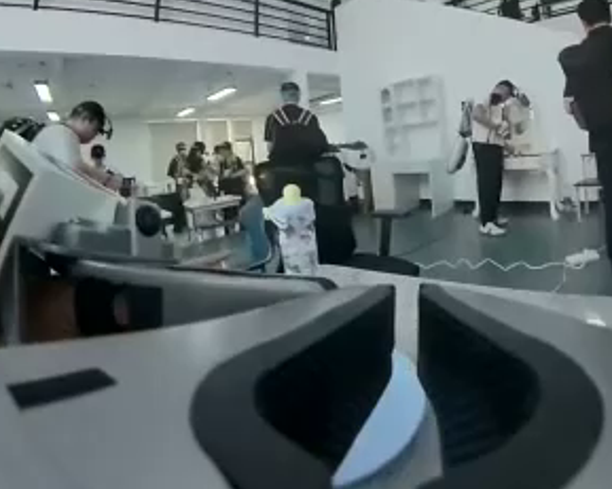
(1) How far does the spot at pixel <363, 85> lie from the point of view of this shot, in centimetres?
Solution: Maybe 469.9 centimetres.
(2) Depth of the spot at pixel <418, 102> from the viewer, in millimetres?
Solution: It's about 3957 millimetres away.
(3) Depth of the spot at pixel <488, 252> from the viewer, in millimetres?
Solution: Maybe 2494 millimetres.
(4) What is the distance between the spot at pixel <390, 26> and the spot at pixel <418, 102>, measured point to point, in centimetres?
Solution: ~141.4 centimetres
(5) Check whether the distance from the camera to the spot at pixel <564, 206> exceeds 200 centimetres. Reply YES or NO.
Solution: YES
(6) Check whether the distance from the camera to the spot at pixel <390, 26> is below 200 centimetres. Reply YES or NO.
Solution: NO
